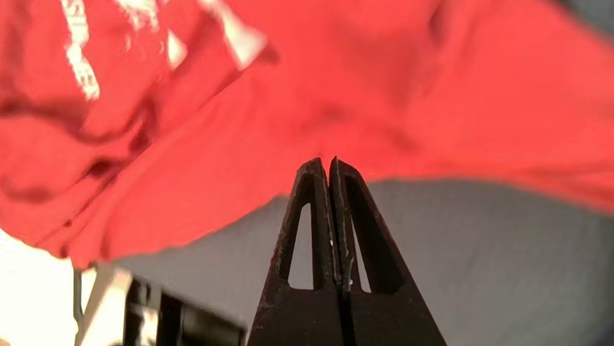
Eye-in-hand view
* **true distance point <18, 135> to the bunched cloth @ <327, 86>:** 20.6 centimeters
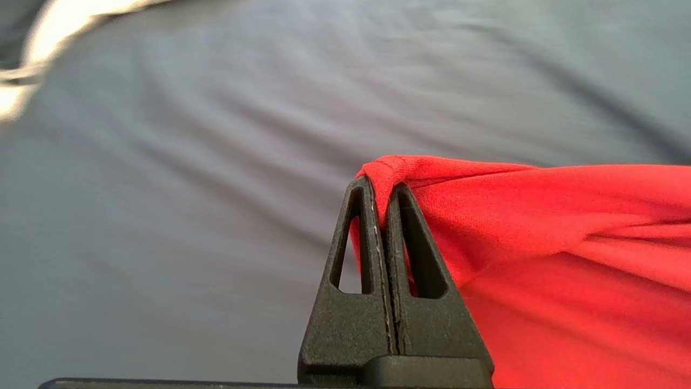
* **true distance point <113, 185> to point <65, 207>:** 3.9 centimeters
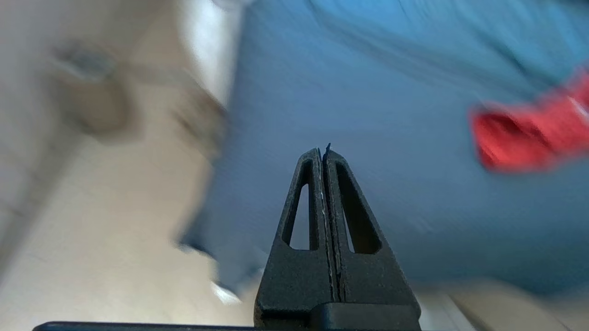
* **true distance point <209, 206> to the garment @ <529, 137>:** 56.5 centimeters
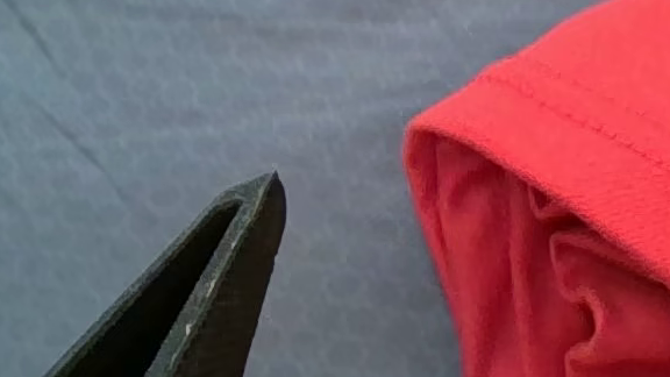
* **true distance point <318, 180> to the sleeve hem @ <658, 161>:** 8.7 centimeters
